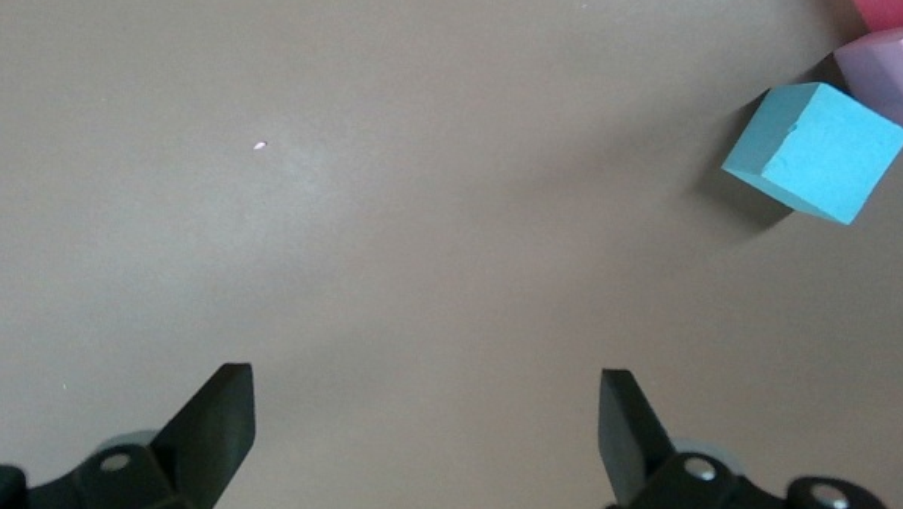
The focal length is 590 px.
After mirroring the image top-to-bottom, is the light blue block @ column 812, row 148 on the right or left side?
Right.
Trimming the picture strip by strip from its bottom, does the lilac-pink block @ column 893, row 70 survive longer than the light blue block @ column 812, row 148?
Yes.
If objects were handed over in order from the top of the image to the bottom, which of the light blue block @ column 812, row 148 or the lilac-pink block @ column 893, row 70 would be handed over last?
The light blue block.
